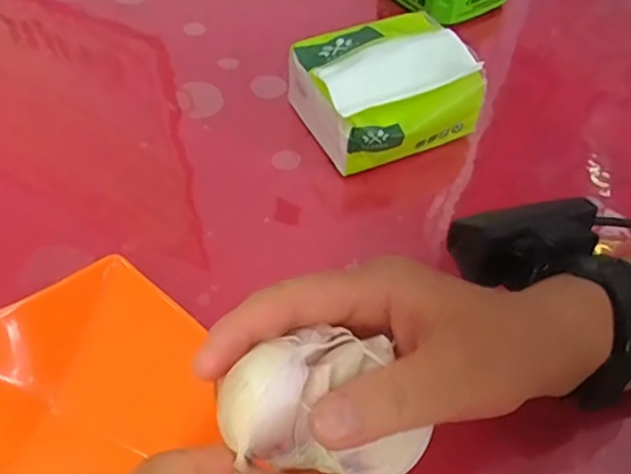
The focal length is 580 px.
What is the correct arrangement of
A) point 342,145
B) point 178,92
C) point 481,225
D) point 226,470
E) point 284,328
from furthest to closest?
point 178,92
point 342,145
point 481,225
point 284,328
point 226,470

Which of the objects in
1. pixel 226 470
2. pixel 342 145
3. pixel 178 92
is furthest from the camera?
pixel 178 92

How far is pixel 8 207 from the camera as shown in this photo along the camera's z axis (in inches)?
14.01

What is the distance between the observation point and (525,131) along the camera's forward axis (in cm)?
42.4

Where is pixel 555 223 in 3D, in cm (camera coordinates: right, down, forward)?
(11.1, -0.6, 26.5)

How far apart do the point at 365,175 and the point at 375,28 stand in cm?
10.1

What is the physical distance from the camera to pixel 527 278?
0.259m

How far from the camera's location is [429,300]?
7.37 inches

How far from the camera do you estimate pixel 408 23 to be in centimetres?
38.6

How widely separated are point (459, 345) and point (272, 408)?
0.063 metres

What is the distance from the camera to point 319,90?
0.358 m

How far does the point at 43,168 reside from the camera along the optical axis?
37.1 cm

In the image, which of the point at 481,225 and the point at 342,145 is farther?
the point at 342,145

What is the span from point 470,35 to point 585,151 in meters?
0.169

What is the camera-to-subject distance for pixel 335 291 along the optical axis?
0.185 meters

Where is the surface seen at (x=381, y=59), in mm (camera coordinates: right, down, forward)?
(42, -113, 368)

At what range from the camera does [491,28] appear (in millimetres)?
513

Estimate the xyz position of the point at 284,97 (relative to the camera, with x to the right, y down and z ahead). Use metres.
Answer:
(-0.022, -0.100, 0.415)

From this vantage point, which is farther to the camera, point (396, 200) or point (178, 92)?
point (178, 92)

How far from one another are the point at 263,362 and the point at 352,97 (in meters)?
0.226

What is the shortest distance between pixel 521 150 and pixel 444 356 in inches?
11.14

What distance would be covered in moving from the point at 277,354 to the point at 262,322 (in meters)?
0.016
